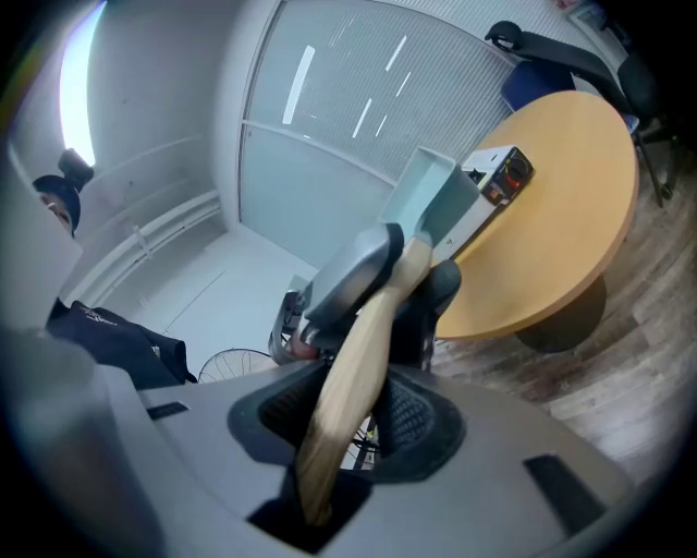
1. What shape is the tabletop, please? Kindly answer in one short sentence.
The tabletop is round.
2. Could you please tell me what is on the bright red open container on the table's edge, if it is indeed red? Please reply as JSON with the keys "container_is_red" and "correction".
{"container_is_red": false, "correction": "The open container at the table's edge is pale blue-green, not bright red."}
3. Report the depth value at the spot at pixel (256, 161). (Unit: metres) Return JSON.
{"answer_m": 1.1}
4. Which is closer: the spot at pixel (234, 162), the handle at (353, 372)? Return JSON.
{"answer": "handle at (353, 372)"}
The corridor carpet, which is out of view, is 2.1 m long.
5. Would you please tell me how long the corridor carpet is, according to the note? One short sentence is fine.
The corridor carpet is 2.1 m long.
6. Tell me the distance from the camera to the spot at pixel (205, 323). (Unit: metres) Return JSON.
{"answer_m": 1.2}
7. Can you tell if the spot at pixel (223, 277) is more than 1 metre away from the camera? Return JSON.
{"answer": true}
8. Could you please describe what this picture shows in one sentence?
A fisheye view of an indoor room shows a gripper with a pale wooden object between its fingers, a table holding a box and an open container, part of a bicycle wheel, and a person at the left edge.
